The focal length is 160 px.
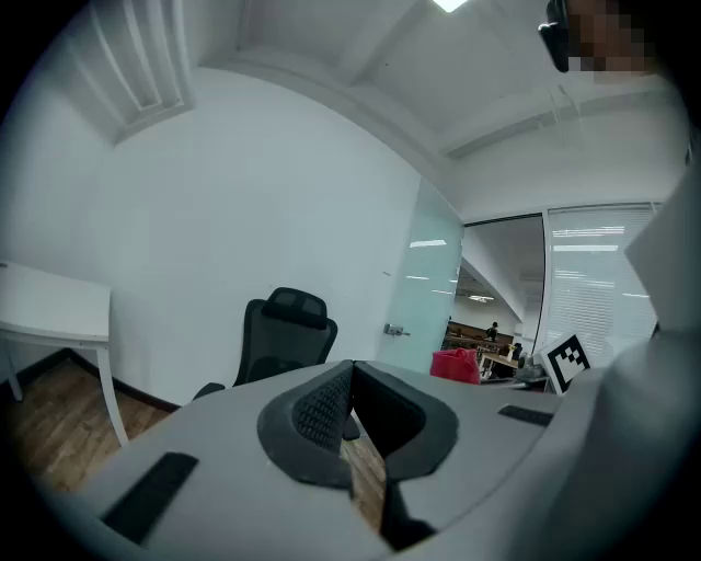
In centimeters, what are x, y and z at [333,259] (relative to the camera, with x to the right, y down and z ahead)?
(-11.8, -13.8, 107.8)

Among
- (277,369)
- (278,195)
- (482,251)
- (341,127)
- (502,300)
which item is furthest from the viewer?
(502,300)

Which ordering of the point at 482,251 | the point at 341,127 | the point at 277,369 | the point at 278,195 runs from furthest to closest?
the point at 482,251 > the point at 341,127 > the point at 278,195 > the point at 277,369

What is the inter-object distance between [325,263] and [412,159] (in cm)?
141.7

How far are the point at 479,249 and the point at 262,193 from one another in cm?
297.7

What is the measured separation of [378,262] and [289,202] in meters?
0.748

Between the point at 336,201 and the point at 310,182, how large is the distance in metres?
0.216

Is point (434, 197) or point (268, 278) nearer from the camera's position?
point (268, 278)

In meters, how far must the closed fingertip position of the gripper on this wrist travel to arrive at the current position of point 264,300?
0.889

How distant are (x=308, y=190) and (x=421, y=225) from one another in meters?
0.999

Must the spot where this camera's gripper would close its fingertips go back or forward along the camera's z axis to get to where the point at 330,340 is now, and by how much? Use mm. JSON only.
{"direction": "forward", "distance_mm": 827}

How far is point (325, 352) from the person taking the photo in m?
0.911

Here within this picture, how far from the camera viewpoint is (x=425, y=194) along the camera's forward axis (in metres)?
1.435

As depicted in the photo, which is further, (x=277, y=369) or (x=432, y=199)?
(x=432, y=199)

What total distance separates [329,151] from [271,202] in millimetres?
583

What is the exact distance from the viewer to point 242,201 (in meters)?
0.805

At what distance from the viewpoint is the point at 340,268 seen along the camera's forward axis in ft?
3.611

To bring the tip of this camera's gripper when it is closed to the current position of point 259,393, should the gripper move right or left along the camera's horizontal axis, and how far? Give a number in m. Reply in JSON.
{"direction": "left", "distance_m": 0.052}

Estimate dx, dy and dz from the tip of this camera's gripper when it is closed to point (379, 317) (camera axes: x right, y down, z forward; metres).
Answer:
(0.212, 0.239, 1.155)

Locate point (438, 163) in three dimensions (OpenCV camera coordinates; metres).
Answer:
(1.051, -1.404, 1.615)

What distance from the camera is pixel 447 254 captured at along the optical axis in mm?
1540

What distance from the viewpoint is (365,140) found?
3.775 feet

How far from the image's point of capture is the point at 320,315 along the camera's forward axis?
2.862ft

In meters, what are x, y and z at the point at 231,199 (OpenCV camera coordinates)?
(-0.689, -0.462, 0.775)

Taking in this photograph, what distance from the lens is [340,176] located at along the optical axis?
107.1 centimetres

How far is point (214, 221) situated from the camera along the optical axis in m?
0.740

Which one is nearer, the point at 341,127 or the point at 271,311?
the point at 271,311
